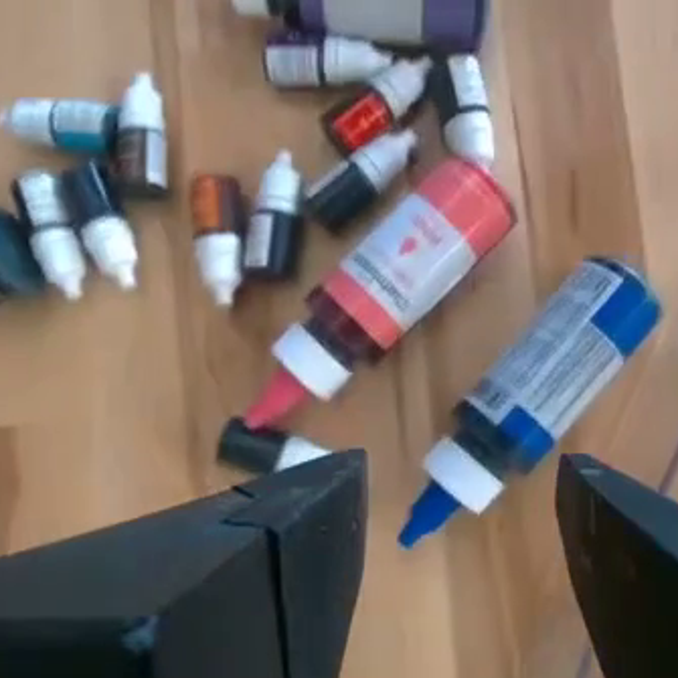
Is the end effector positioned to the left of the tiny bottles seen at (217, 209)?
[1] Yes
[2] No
[2] No
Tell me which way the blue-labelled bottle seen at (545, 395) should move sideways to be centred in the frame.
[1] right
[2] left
[2] left
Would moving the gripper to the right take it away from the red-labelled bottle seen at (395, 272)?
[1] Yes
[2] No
[1] Yes
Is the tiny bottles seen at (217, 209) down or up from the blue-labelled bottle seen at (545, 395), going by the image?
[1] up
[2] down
[1] up
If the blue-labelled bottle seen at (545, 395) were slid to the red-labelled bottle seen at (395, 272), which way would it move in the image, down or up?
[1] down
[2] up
[2] up
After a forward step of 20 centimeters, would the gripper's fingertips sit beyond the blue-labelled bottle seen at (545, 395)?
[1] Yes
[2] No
[1] Yes
